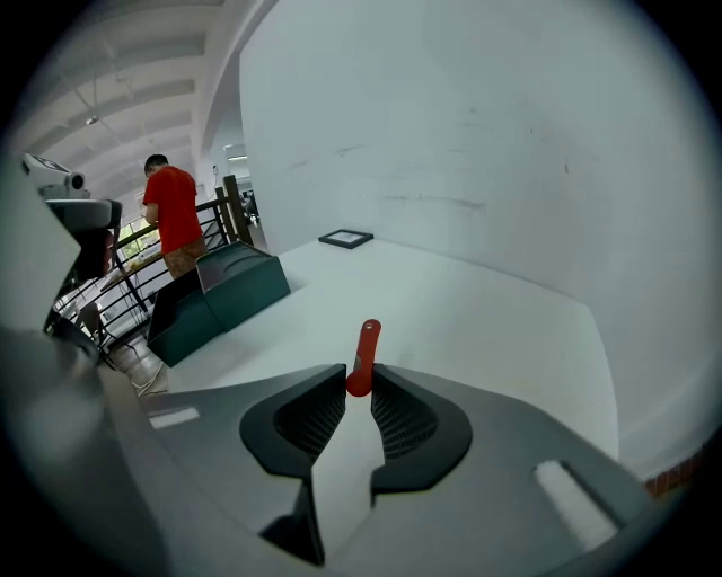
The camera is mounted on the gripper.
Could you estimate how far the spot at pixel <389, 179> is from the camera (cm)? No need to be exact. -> 43 centimetres
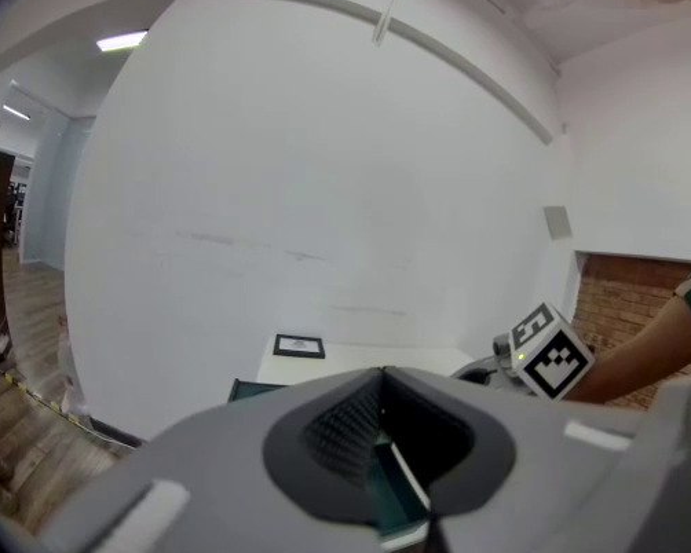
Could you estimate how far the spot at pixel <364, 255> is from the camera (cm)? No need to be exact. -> 70 centimetres
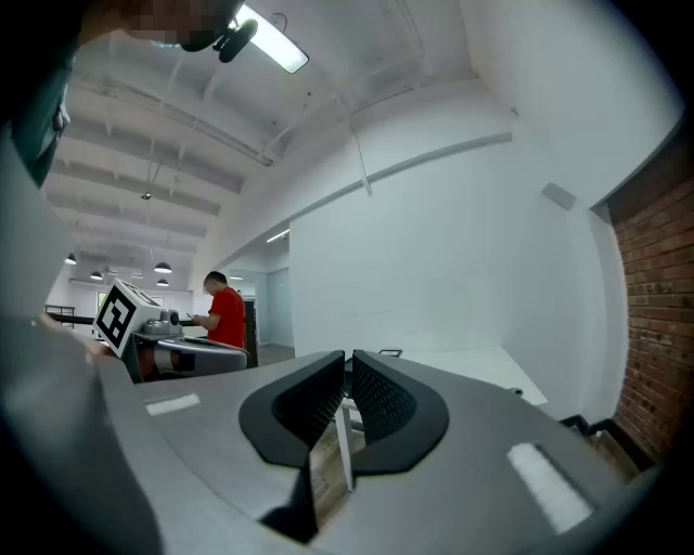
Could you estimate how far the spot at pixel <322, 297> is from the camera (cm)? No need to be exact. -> 143 centimetres
